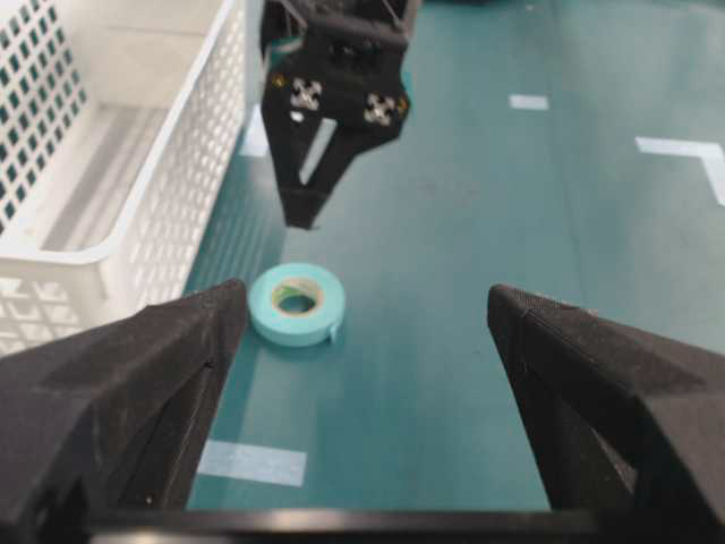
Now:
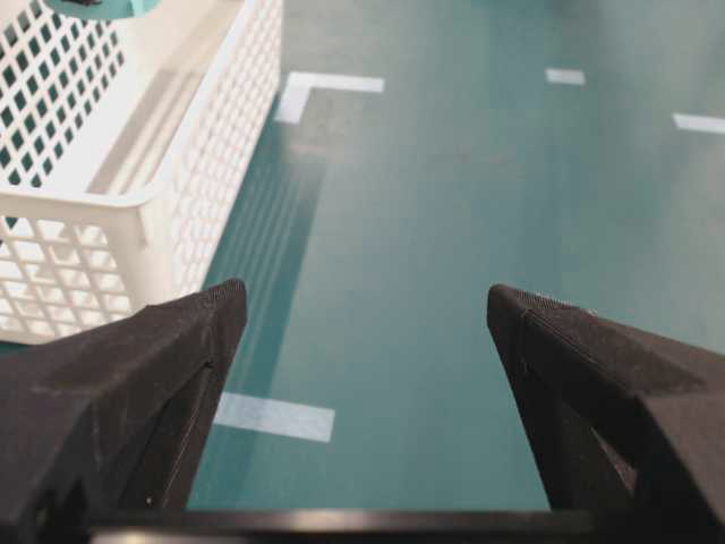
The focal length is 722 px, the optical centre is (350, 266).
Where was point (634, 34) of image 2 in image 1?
[596, 57]
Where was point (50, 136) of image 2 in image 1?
[12, 180]
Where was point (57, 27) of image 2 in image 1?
[16, 71]
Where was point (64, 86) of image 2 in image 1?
[24, 129]
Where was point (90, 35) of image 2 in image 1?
[50, 76]
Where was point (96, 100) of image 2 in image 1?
[59, 140]
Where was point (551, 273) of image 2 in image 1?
hidden
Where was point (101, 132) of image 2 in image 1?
[64, 172]
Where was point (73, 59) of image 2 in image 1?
[33, 101]
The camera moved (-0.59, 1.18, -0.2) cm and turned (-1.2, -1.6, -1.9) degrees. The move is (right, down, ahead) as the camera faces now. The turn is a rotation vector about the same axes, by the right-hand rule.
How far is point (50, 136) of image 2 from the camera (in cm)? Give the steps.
Match in image 1: (12, 180)
Lens distortion: small
With the camera's turn undone = (12, 180) rotated by (1.2, 1.6, 1.9) degrees = (39, 155)
Disparity in y = 155 − 136 = 19 px
Pixels from centre = 155 − 266 = -111 px
Depth = (focal length × move down − pixels from centre × move ahead) / disparity = (722 × 1.18 − (-111) × (-0.2)) / 19 = (851.96 − 22.2) / 19 = 829.76 / 19 = 43.7 cm
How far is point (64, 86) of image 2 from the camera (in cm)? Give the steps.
Match in image 1: (24, 129)
Lens distortion: small
With the camera's turn undone = (24, 129) rotated by (1.2, 1.6, 1.9) degrees = (52, 105)
Disparity in y = 105 − 86 = 19 px
Pixels from centre = 105 − 266 = -161 px
Depth = (focal length × move down − pixels from centre × move ahead) / disparity = (722 × 1.18 − (-161) × (-0.2)) / 19 = (851.96 − 32.2) / 19 = 819.76 / 19 = 43.1 cm
